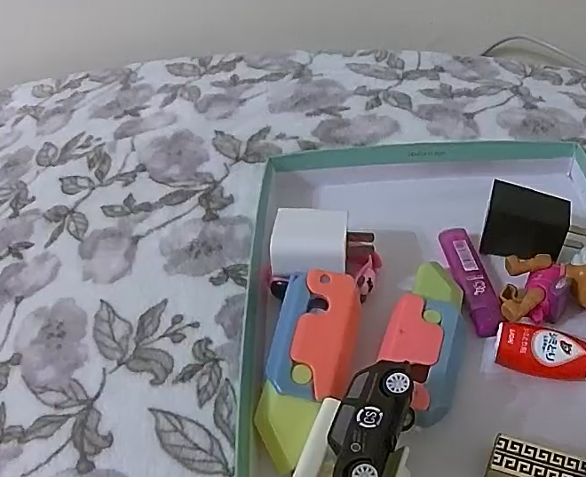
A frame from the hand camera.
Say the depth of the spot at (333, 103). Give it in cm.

That's 49.3 cm.

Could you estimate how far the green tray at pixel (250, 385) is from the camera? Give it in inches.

Its depth is about 10.8 in.

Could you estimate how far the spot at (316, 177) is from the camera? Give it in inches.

I'd say 15.8 in.

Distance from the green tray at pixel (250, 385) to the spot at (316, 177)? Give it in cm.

That's roughly 17.9 cm.

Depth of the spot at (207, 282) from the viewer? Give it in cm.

Roughly 35.8 cm.

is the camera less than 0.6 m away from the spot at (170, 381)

yes

